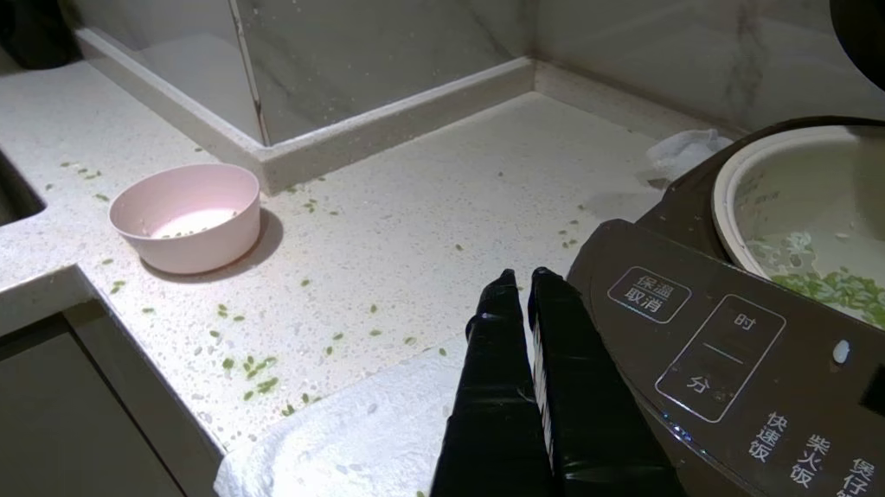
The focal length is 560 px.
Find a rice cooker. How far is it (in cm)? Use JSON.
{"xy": [880, 206], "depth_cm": 32.5}
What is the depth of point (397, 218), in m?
0.468
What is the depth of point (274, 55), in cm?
49.1
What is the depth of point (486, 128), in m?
0.573
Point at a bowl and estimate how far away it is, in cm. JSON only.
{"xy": [184, 214], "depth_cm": 49.0}
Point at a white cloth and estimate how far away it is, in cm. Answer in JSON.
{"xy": [318, 487], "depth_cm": 29.8}
